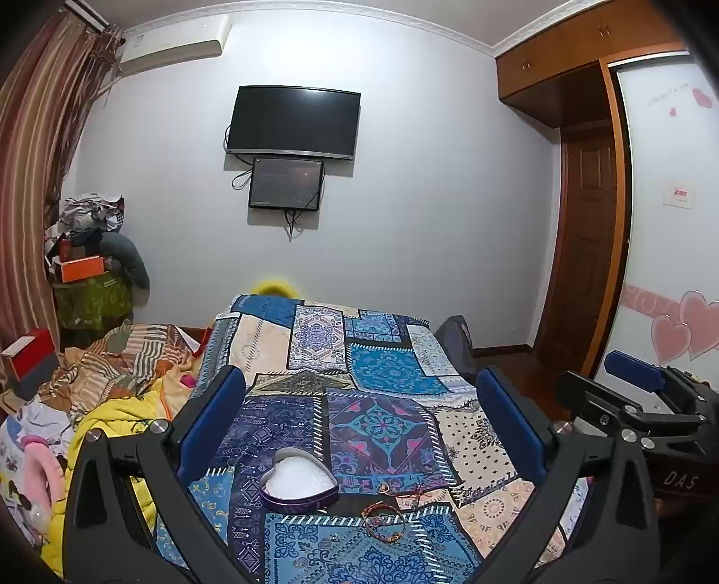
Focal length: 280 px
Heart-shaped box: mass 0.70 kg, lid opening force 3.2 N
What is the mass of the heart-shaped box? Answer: The heart-shaped box has a mass of 0.70 kg.
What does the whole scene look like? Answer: This is a lived-in bedroom with pale walls, a dark wall-mounted screen, an air conditioner and striped curtains. Clothes and fabrics are piled on the left, while a brown door and a white panel with pink hearts are on the right. Black gripper jaws with blue pads reach into the foreground over a patterned bed.
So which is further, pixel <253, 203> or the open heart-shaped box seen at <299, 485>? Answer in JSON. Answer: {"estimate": "pixel <253, 203>"}
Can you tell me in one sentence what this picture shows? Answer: It shows a bedroom with a patchwork-covered bed, seen between the jaws of grippers, with a small heart-shaped box and beaded jewelry lying on the cover.
